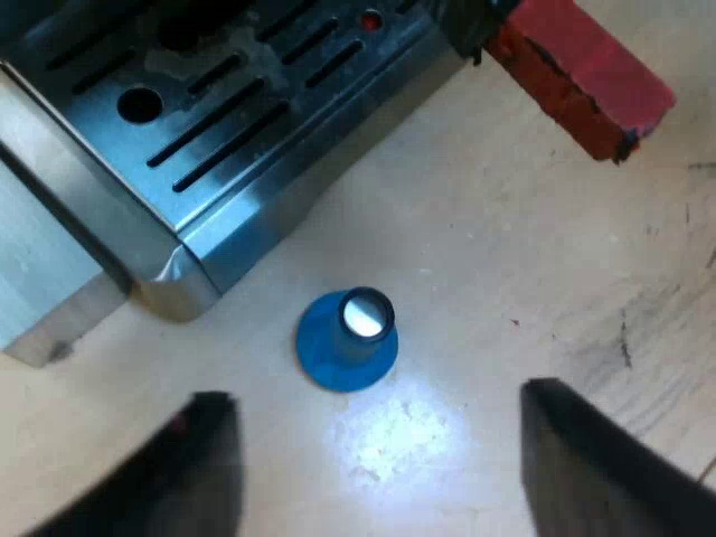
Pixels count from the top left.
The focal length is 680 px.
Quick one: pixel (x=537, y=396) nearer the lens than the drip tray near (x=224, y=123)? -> yep
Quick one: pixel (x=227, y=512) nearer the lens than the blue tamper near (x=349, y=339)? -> yep
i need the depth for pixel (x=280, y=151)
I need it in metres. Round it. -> about 0.30 metres
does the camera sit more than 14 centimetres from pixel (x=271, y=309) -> yep
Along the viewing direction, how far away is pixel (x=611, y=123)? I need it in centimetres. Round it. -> about 17 centimetres
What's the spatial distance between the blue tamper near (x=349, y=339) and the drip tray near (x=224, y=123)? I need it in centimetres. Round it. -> about 11 centimetres
